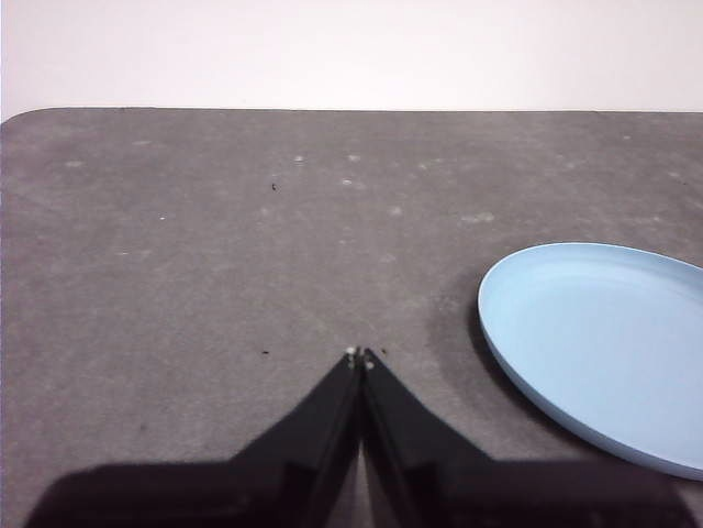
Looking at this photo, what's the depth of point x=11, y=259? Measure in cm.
37.7 cm
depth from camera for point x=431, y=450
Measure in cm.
8.1 cm
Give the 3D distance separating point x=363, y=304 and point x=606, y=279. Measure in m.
0.184 m
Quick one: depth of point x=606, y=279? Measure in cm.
37.3 cm
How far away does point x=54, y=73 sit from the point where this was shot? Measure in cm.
68.4 cm
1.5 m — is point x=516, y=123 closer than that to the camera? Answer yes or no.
yes
